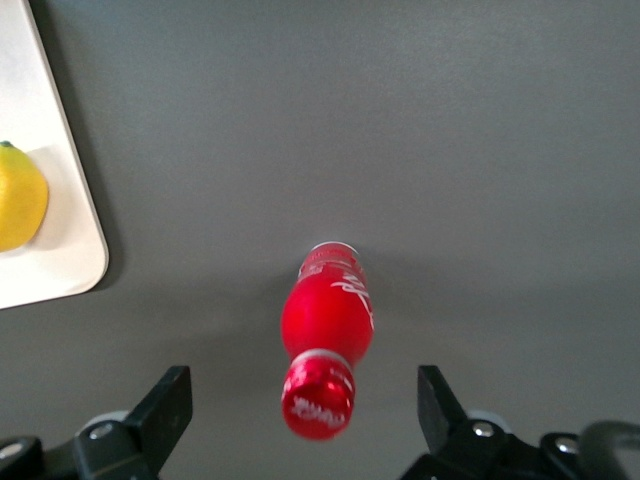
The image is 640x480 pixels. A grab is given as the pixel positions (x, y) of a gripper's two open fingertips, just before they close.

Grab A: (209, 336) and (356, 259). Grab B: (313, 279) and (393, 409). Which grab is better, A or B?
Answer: B

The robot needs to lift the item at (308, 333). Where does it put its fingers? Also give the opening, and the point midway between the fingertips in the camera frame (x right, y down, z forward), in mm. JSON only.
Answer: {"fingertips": [[262, 343], [385, 348]], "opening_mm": 48, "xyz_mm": [0, 41, 151]}

